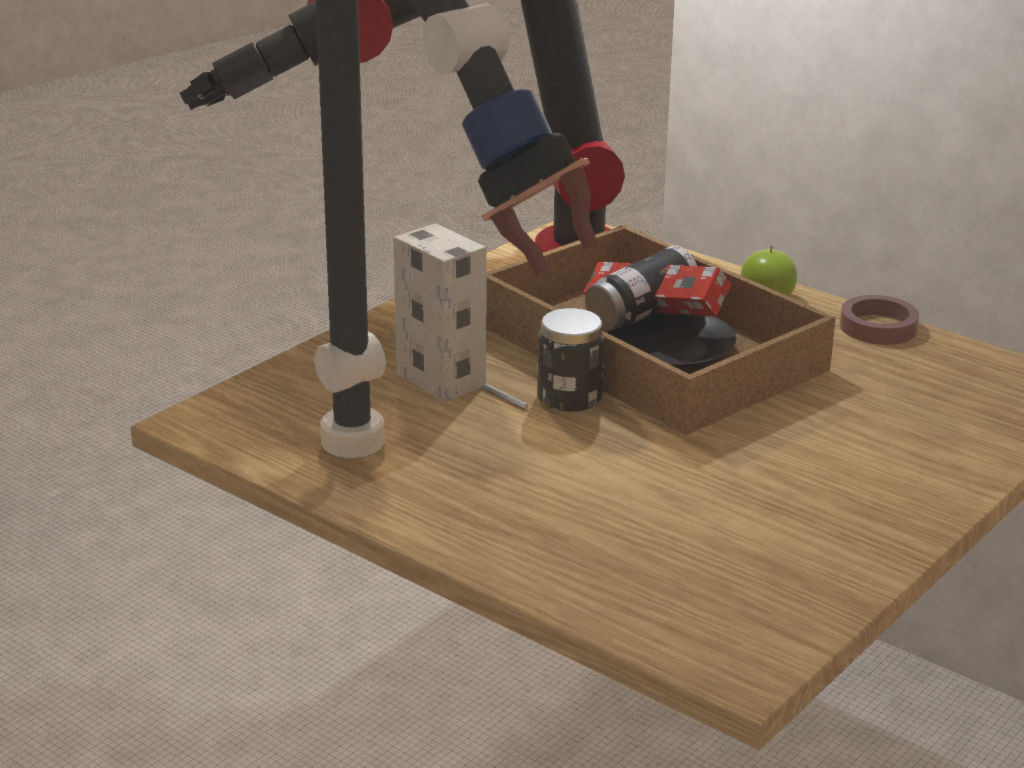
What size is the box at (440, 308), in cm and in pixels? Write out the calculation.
Physical size ~ 21.2 cm
Endpoints: (439, 225), (443, 400)
Apparent size = sqrt((443 - 439)**2 + (400 - 225)**2) = 175 px
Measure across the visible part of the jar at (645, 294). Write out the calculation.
Physical size ~ 6.9 cm
Endpoints: (631, 264), (654, 312)
Apparent size = sqrt((654 - 631)**2 + (312 - 264)**2) = 53 px
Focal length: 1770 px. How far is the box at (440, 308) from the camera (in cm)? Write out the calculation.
Depth = focal length * physical size / apparent size = 1770 * 21.2 / 175 = 214.4 cm
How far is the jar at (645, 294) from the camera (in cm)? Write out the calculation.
Depth = focal length * physical size / apparent size = 1770 * 6.9 / 53 = 230.4 cm
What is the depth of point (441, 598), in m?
3.07
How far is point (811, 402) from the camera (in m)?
2.17
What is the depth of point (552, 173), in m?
1.62
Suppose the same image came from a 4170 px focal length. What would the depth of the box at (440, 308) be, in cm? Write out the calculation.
Depth = focal length * physical size / apparent size = 4170 * 21.2 / 175 = 505.2 cm
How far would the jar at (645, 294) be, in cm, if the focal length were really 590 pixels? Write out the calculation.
Depth = focal length * physical size / apparent size = 590 * 6.9 / 53 = 76.8 cm
